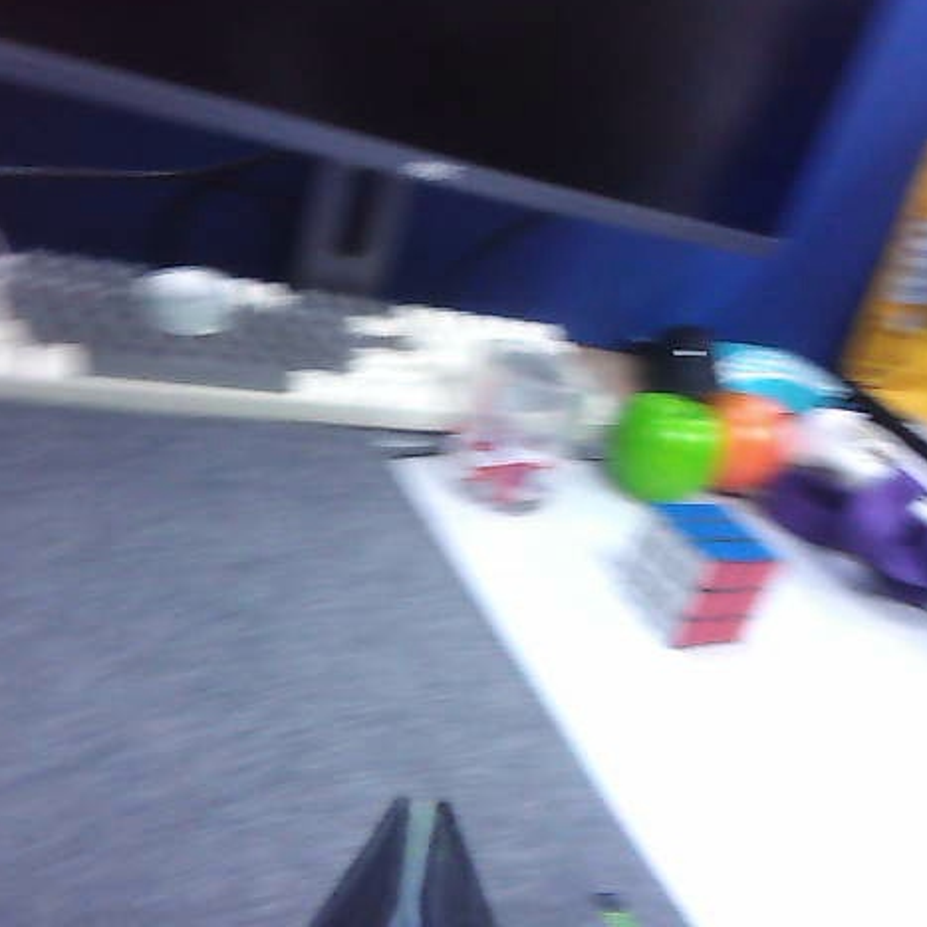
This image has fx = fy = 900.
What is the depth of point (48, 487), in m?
0.40
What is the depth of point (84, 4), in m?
0.43
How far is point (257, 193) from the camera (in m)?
0.64
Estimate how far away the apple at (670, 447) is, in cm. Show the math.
Real size ≈ 7.6 cm
Opposite edges: (610, 447), (721, 447)
Size in the image = 721 − 610 = 111 px
Depth = focal length × real size / size in the image = 900 × 7.6 / 111 = 61.6 cm
